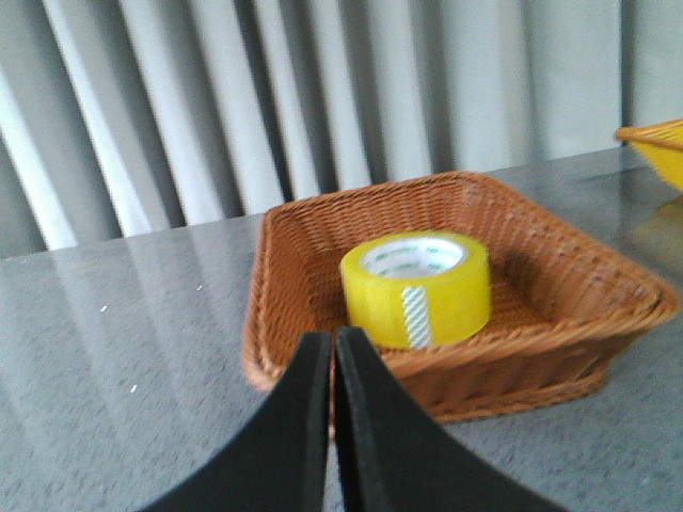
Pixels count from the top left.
Which of these is closer to the viewer: the point at <652, 58> or the point at <601, 478>? -> the point at <601, 478>
Given the point at <78, 333> and the point at <98, 495>, return the one closer to the camera. -> the point at <98, 495>
Compute the depth of the point at <153, 356> in camera coordinates. Round it. -> approx. 44 centimetres
